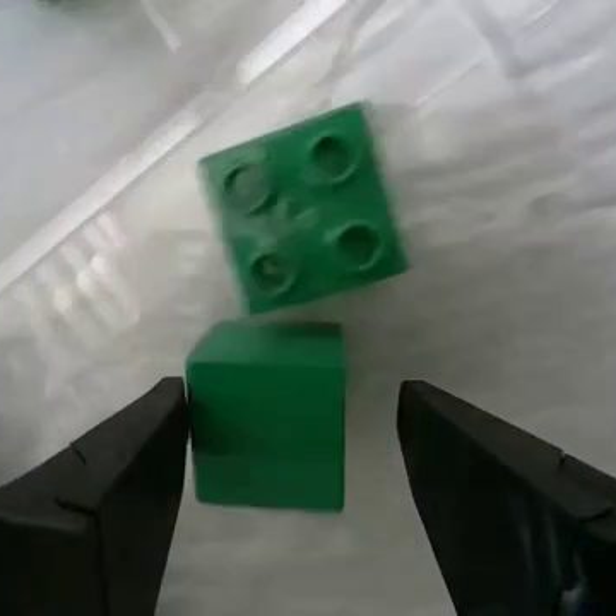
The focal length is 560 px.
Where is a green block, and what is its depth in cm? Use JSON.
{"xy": [266, 368], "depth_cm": 10.3}
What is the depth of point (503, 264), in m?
0.12
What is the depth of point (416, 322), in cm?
12.6
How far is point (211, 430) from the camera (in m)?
0.11
